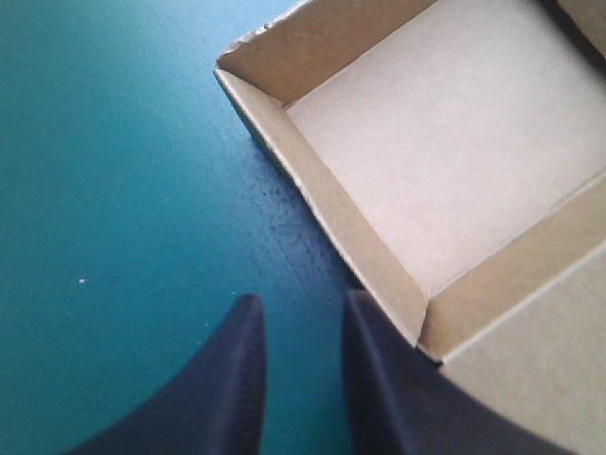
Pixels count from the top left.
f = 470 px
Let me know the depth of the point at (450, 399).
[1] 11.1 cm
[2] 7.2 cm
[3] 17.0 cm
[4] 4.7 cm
2
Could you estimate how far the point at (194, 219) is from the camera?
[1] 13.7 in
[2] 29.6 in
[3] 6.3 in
1
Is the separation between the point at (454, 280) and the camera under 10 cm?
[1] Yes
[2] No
2
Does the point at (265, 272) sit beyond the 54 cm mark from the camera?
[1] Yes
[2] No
2
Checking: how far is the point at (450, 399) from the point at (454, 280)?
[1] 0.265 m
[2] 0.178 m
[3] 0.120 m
1
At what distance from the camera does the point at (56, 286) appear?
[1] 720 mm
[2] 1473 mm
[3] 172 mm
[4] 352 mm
4
